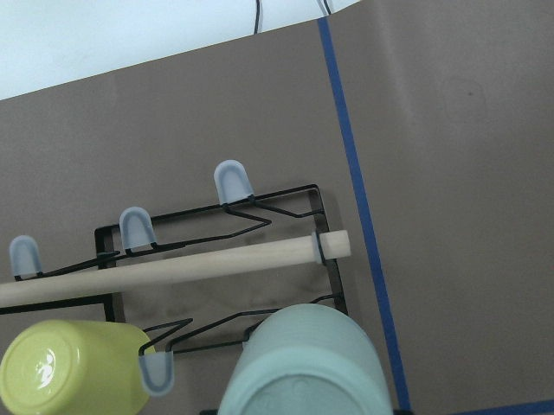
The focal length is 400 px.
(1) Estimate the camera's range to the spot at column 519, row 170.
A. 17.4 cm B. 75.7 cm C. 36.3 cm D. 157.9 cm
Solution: C. 36.3 cm
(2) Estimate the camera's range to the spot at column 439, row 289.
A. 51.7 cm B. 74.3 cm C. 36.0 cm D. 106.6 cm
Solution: C. 36.0 cm
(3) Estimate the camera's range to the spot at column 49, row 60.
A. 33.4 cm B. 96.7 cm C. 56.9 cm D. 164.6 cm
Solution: C. 56.9 cm
